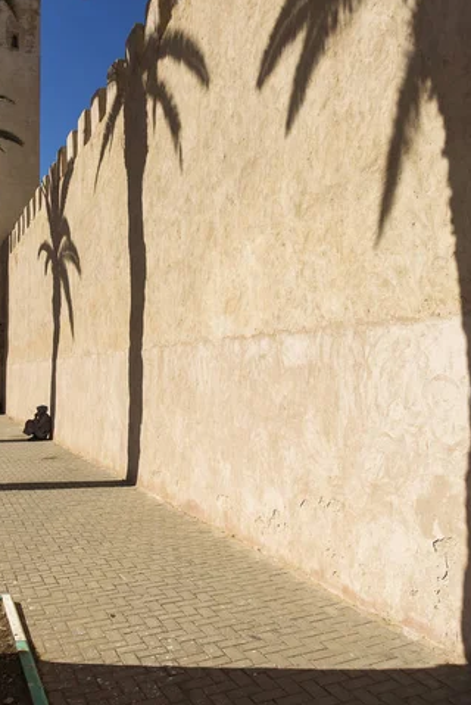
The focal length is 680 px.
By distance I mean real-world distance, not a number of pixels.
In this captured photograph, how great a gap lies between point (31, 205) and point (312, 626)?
60.1 ft

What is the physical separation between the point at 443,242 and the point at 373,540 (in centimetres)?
208

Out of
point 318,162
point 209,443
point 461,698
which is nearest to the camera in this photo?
point 461,698

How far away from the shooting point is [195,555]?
20.5ft

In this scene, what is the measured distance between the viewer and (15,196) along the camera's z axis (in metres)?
26.7

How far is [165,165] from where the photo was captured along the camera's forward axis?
29.5 ft

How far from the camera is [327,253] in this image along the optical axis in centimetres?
538

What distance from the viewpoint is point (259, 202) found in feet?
21.3

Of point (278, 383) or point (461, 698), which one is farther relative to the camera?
point (278, 383)

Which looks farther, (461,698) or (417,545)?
(417,545)

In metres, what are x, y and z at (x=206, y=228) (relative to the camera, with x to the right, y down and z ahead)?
(-0.33, -1.41, 7.72)

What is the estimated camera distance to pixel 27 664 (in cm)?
370

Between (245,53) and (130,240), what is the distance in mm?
4152

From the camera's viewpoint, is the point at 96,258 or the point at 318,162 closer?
the point at 318,162

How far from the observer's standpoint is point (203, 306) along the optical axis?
25.4ft

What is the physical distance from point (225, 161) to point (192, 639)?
191 inches

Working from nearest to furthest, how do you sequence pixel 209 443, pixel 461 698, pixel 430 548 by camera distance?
pixel 461 698 → pixel 430 548 → pixel 209 443

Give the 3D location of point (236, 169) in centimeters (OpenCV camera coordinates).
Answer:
(1, -189, 699)

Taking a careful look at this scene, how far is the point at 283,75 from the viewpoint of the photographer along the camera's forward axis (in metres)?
6.09

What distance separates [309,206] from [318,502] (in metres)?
2.40

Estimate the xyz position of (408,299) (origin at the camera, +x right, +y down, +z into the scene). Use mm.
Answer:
(1128, -347, 4467)

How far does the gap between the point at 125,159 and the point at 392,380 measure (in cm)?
738

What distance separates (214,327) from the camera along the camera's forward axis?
7465 mm
